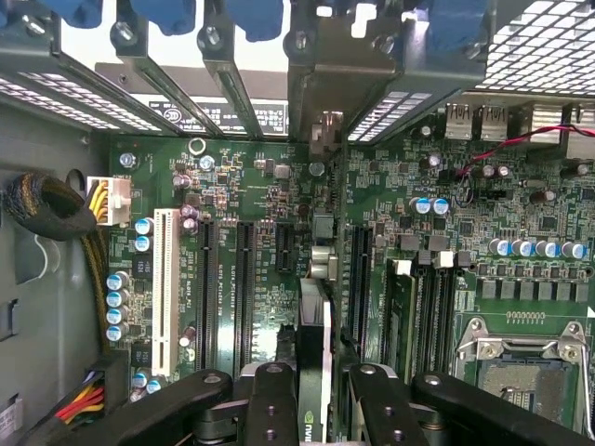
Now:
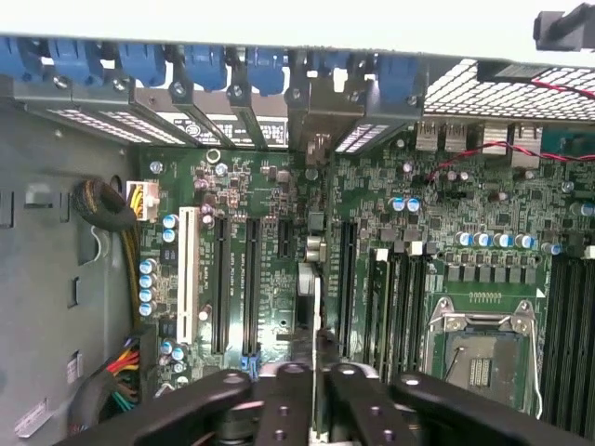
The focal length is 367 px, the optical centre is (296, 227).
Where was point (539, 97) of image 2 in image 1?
out of view
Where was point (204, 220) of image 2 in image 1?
[186, 225]
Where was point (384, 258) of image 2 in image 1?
[406, 272]
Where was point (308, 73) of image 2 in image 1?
[318, 11]
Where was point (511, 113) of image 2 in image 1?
[571, 90]
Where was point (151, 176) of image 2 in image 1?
[121, 170]
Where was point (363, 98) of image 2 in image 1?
[399, 46]
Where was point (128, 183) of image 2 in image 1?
[89, 179]
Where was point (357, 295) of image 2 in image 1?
[371, 314]
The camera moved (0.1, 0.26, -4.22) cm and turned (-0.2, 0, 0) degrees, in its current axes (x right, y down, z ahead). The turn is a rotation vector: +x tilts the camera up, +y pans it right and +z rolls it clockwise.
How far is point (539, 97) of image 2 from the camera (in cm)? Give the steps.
Same point in image 1: out of view, so can't triangulate
Depth ≈ 16.2 cm
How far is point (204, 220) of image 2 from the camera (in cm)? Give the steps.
Same point in image 1: (186, 225)
Lens distortion: small
Without the rotation = (186, 225) rotated by (0.2, 0, 0) degrees = (186, 224)
Disparity in x = 186 − 204 = -18 px
Pixels from centre = 186 − 296 = -110 px
Depth = (focal length × move right − pixels from centre × move ahead) / disparity = (367 × 0.1 − (-110) × (-4.22)) / (-18) = (36.7 − 464.2) / (-18) = -427.5 / (-18) = 23.8 cm
